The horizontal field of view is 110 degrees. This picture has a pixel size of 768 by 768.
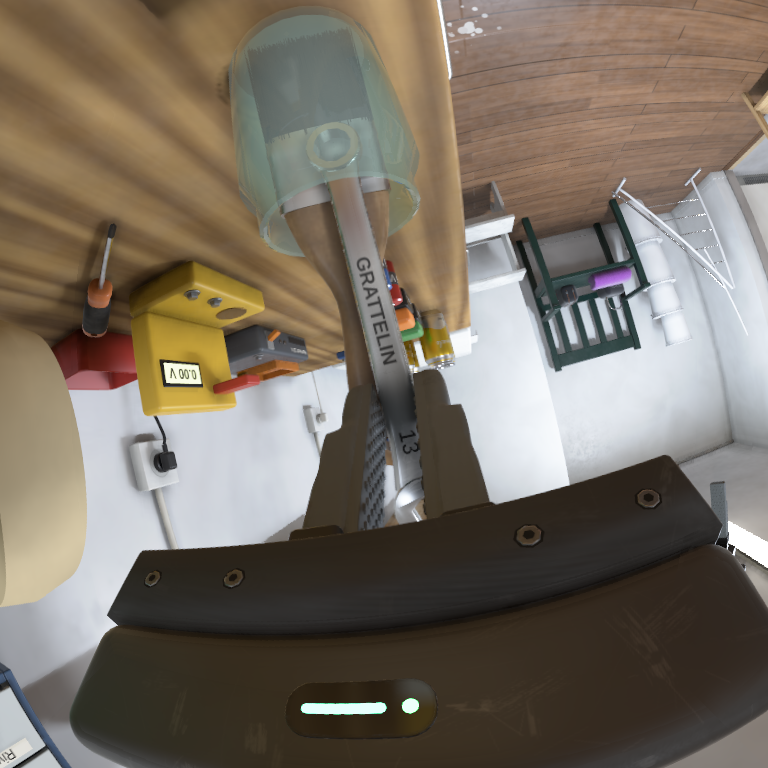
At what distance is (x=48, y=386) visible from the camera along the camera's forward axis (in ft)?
0.50

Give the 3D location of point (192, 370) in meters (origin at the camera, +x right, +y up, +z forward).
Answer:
(-0.218, 0.015, 0.419)

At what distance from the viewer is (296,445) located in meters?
1.24

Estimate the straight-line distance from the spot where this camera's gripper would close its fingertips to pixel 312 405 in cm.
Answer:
133.0

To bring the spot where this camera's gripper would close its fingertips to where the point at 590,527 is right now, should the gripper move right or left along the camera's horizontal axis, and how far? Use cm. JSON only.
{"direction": "right", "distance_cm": 2.5}

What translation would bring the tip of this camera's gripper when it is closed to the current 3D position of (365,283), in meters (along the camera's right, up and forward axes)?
(-0.013, 0.043, -0.009)

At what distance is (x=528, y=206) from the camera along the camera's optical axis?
7.574 feet

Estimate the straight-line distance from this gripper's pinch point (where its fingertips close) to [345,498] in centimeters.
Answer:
6.5

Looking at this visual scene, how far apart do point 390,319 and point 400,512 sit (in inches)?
3.04

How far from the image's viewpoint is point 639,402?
9.102ft

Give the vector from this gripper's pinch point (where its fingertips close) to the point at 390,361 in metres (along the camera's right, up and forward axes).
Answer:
(-0.003, 0.014, -0.005)

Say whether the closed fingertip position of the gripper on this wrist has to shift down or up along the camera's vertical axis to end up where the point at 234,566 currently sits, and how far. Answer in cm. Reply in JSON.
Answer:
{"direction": "down", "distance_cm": 2.7}

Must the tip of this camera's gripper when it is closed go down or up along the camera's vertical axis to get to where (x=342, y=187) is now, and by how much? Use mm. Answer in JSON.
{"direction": "up", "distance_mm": 80}

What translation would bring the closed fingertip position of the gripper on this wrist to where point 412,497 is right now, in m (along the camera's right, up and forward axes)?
(0.006, -0.039, 0.003)

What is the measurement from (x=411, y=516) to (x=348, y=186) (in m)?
0.13

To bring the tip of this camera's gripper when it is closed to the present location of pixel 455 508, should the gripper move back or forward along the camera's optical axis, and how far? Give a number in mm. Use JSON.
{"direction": "back", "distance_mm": 72}

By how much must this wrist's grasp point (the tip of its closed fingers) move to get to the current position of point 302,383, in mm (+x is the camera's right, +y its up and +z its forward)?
(-299, 8, 1263)

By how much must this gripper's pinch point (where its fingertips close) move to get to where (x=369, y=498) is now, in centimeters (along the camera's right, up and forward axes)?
(-0.9, -2.3, -5.4)

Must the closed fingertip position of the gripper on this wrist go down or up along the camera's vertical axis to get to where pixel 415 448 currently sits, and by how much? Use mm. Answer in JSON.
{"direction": "down", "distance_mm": 19}
